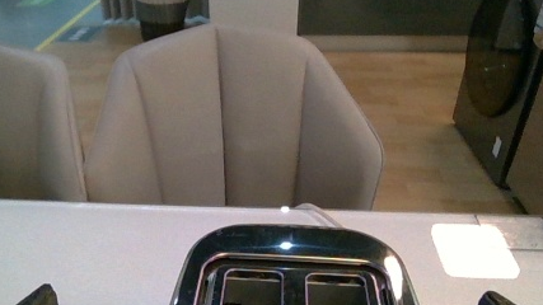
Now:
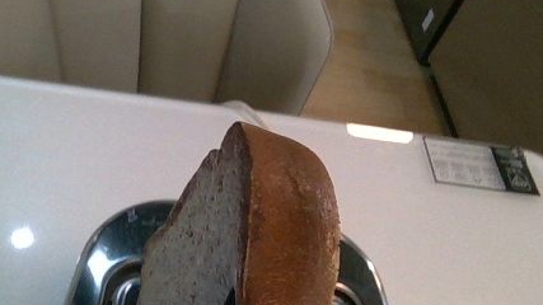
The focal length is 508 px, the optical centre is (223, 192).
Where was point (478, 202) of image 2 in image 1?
[537, 262]
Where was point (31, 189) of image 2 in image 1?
[145, 278]
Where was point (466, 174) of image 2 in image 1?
[520, 241]
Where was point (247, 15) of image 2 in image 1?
[308, 144]
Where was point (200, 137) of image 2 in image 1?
hidden
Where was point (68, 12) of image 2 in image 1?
[167, 158]
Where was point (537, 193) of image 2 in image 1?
out of view
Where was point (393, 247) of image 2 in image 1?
[457, 302]
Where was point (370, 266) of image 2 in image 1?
[388, 246]
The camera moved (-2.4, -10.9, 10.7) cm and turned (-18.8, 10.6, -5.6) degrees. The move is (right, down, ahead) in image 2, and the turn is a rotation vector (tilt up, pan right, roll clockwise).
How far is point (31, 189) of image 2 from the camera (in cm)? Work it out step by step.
Same point in image 1: (145, 278)
Lens distortion: small
Corrected for the turn = (145, 278) rotated by (18.8, -10.6, 5.6) degrees = (44, 96)
Disparity in y = 96 − 189 = -93 px
Pixels from centre = 96 − 192 = -96 px
Depth = (focal length × move down − pixels from centre × move ahead) / disparity = (508 × (-10.9) − (-96) × 10.7) / (-93) = (-5537.2 − (-1027.2)) / (-93) = -4510 / (-93) = 48.5 cm
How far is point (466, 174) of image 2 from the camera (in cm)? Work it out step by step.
Same point in image 1: (520, 241)
Lens distortion: small
Corrected for the turn = (520, 241) rotated by (18.8, -10.6, 5.6) degrees = (410, 98)
Disparity in y = 98 − 174 = -76 px
Pixels from centre = 98 − 192 = -94 px
Depth = (focal length × move down − pixels from centre × move ahead) / disparity = (508 × (-10.9) − (-94) × 10.7) / (-76) = (-5537.2 − (-1005.8)) / (-76) = -4531.4 / (-76) = 59.6 cm
